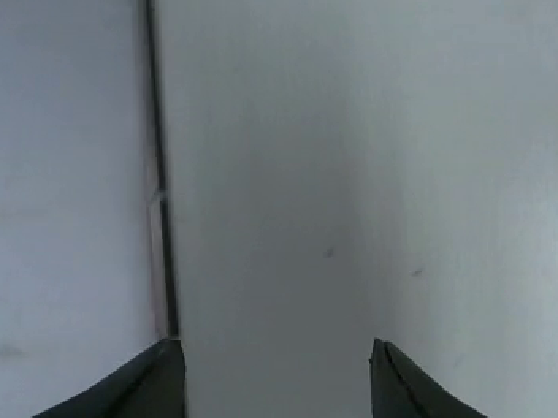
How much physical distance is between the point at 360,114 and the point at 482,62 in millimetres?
47

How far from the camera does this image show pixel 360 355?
23.8 cm

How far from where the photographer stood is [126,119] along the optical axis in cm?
26.6

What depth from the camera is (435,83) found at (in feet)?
0.755

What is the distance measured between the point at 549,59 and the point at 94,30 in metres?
0.179

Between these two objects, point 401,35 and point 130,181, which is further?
point 130,181

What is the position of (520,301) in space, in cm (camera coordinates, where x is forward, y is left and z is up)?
(22.0, -8.8, -3.4)

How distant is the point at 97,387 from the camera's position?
0.355ft

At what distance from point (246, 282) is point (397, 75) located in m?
0.099

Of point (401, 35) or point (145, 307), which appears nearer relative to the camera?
point (401, 35)

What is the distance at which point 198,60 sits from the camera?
0.849 ft

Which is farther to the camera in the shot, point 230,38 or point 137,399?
point 230,38

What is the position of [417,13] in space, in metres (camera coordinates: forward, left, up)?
(0.232, -0.050, 0.070)

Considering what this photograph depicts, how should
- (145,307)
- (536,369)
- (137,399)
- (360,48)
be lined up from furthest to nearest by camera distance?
(145,307), (360,48), (536,369), (137,399)

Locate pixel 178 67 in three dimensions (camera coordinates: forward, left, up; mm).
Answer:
(262, 41, 57)

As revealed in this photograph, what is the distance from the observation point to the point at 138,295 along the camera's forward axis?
0.869ft

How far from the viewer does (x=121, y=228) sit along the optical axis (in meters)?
0.267

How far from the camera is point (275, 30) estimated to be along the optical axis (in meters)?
0.249

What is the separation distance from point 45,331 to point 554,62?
23.6cm

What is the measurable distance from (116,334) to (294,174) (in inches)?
4.12

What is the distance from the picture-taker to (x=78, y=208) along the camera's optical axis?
0.274 m

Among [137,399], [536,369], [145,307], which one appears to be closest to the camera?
[137,399]

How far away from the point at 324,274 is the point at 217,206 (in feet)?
0.171
